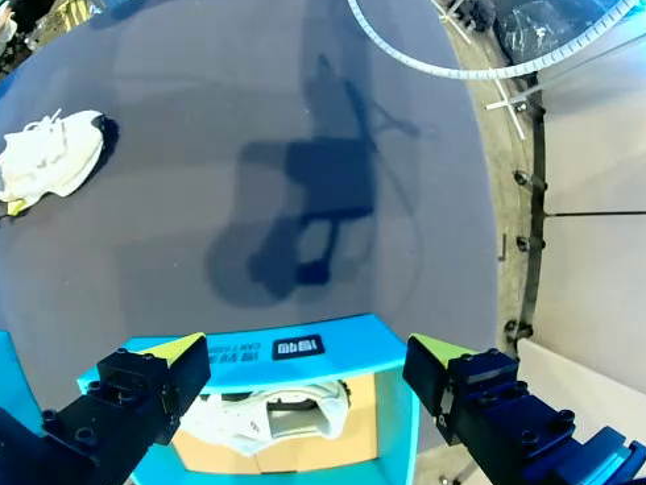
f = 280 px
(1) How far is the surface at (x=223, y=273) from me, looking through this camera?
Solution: 34.6 cm
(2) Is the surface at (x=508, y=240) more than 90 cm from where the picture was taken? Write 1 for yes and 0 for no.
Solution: 1
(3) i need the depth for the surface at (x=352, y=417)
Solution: 37.9 cm
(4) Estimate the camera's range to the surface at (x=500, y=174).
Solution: 126.3 cm
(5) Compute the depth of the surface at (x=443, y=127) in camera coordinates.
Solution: 37.8 cm
